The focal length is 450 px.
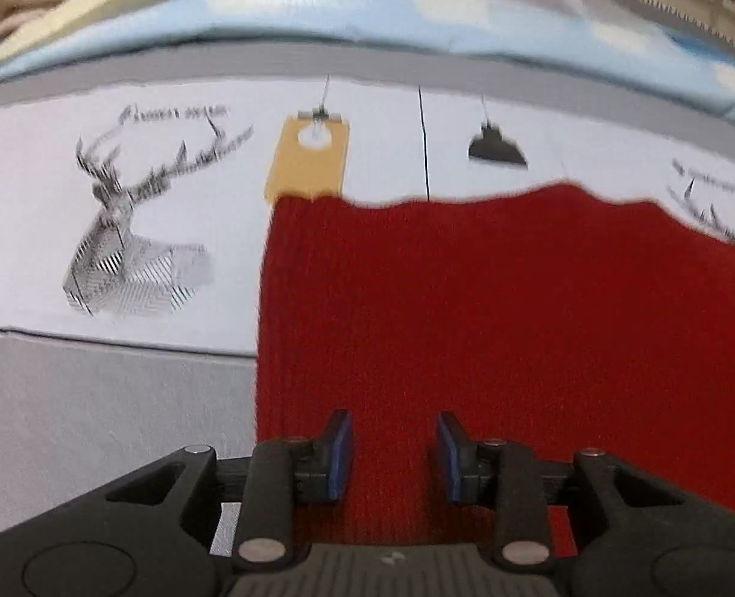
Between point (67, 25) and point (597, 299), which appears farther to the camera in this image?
point (67, 25)

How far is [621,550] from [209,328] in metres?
0.26

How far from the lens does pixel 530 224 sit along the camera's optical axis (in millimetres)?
304

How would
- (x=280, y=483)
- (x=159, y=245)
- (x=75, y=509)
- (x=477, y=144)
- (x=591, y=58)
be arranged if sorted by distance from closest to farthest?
(x=75, y=509) < (x=280, y=483) < (x=159, y=245) < (x=477, y=144) < (x=591, y=58)

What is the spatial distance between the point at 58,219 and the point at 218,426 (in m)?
0.24

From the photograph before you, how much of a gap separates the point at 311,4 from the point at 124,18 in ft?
0.92

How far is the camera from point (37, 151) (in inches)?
14.54

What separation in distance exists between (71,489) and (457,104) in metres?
0.48

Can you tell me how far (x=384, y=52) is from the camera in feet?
1.62

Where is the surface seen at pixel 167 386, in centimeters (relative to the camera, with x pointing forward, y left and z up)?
(25.1, 12.2, -5.2)

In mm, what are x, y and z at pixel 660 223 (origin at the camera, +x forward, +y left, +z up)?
(322, -249, 67)

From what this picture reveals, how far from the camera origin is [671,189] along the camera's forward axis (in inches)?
15.54

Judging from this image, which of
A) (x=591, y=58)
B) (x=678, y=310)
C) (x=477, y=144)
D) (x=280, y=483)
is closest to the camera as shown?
(x=280, y=483)

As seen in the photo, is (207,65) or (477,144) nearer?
(477,144)

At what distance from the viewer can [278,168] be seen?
0.36 meters

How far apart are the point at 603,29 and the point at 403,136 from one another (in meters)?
0.51

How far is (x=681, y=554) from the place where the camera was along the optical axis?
1.90 inches

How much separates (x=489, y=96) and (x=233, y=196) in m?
0.30

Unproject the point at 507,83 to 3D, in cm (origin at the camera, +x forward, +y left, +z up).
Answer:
(47.5, -16.3, 25.8)

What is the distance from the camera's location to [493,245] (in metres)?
0.27

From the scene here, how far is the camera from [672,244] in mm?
306

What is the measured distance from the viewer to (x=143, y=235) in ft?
1.02

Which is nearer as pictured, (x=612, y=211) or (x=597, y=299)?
(x=597, y=299)
